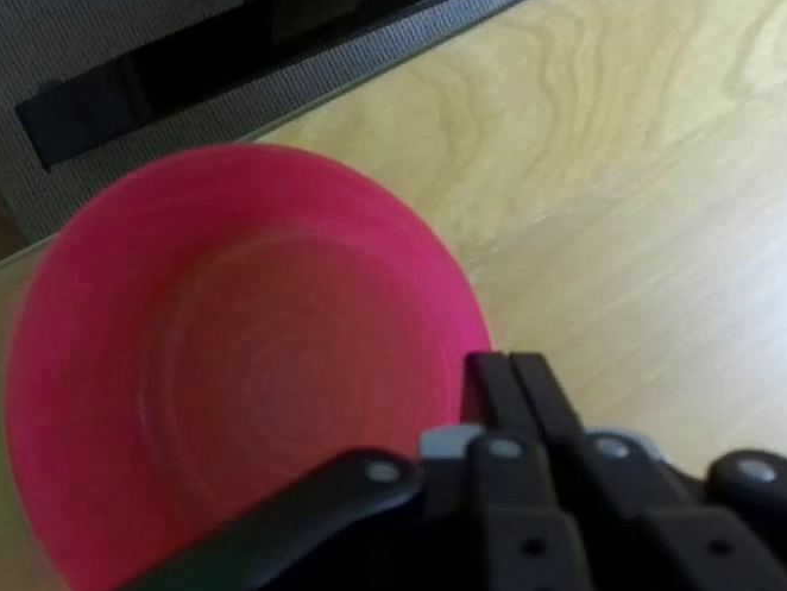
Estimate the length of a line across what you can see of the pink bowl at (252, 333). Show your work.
Physical size ≈ 9.8 cm
Opposite edges: (6, 434), (436, 237)
Size in the image = sqrt((436 - 6)^2 + (434 - 237)^2) = 473 px
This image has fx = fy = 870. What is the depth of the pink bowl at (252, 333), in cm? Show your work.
Depth = focal length * physical size / size in the image = 870 * 9.8 / 473 = 18.0 cm
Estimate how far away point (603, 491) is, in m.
0.117
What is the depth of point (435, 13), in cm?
105.6
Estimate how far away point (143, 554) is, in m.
0.188
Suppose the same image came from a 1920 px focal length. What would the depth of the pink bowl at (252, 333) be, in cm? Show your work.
Depth = focal length * physical size / size in the image = 1920 * 9.8 / 473 = 39.8 cm
